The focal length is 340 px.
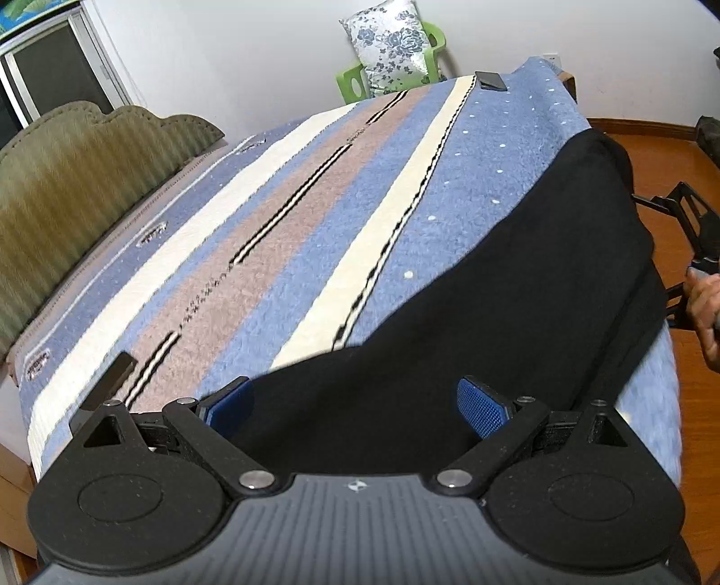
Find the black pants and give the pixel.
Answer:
[495,315]

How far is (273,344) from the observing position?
317 millimetres

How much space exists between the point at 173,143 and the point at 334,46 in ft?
3.63

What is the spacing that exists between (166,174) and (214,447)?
2057 mm

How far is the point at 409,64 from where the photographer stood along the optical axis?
1.27 m

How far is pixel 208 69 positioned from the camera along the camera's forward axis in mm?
1771

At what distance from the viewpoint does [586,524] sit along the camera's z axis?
3.9cm

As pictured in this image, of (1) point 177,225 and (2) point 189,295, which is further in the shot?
(1) point 177,225

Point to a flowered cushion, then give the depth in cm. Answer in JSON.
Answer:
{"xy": [387, 45], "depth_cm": 126.6}

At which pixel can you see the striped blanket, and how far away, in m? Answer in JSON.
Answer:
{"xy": [293, 234], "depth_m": 0.480}

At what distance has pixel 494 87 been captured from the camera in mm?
695

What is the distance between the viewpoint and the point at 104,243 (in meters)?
1.20

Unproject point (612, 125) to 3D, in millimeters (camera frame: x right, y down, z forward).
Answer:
(1358, -929, 1216)

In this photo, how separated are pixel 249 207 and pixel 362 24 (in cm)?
134.5

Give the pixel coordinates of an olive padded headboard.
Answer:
[68,180]

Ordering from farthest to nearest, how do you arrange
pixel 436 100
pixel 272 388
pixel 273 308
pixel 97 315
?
pixel 436 100, pixel 97 315, pixel 273 308, pixel 272 388

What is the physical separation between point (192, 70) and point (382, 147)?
200.9 centimetres

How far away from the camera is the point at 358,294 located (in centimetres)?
31.9

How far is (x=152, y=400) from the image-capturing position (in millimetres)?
321

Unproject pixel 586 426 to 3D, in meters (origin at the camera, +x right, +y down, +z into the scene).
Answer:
(0.065, 0.036, 0.074)

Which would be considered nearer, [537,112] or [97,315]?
[537,112]
